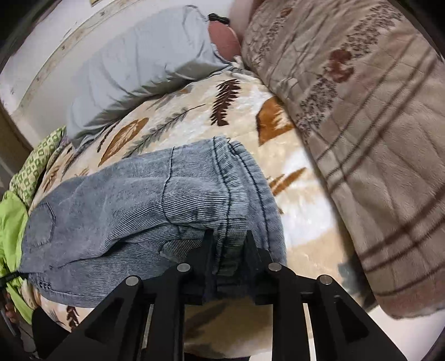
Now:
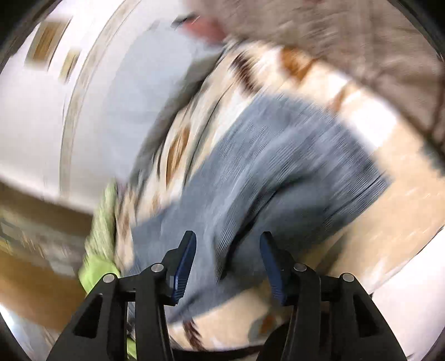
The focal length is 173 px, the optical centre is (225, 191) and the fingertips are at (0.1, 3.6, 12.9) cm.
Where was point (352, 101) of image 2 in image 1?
[303, 187]
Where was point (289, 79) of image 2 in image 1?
[258, 131]
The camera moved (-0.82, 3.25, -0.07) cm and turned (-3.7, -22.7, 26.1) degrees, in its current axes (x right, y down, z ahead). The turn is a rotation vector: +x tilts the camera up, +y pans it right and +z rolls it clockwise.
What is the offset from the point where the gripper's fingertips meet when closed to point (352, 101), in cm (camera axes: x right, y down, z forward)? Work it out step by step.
Match in image 1: (303, 187)
Lens distortion: too large to triangulate
Depth by eye: about 12.4 cm
Right of the camera: about 13.2 cm
Down from the camera: about -9.4 cm
From the fingertips = (right, down, depth) - fingertips = (13.2, -9.4, 12.4) - (0.1, 3.6, 12.9) = (13.1, -13.0, -0.5) cm
Would closing now pinch that exact spot? no
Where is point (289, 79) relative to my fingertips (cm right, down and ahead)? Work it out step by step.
Match in image 1: (258, 131)
Lens distortion: too large to triangulate
Depth by eye: about 20.3 cm
Right of the camera: about 9.5 cm
Down from the camera: about -16.5 cm
From the fingertips = (right, down, depth) - fingertips = (9.5, -16.5, 20.3) - (0.1, 3.6, 12.9) = (9.4, -20.1, 7.4) cm
Would closing now pinch that exact spot? no
